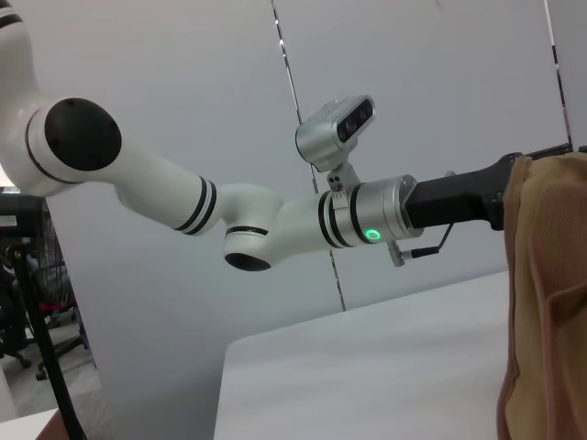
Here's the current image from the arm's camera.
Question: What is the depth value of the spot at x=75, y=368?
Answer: roughly 366.8 centimetres

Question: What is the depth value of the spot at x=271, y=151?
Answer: roughly 85.2 centimetres

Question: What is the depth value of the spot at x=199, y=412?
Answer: roughly 89.2 centimetres

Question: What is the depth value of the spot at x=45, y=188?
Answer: roughly 48.0 centimetres

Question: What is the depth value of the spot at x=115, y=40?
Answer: roughly 82.1 centimetres

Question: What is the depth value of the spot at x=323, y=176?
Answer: roughly 86.1 centimetres

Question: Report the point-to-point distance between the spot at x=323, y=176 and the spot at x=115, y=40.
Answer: roughly 36.6 centimetres

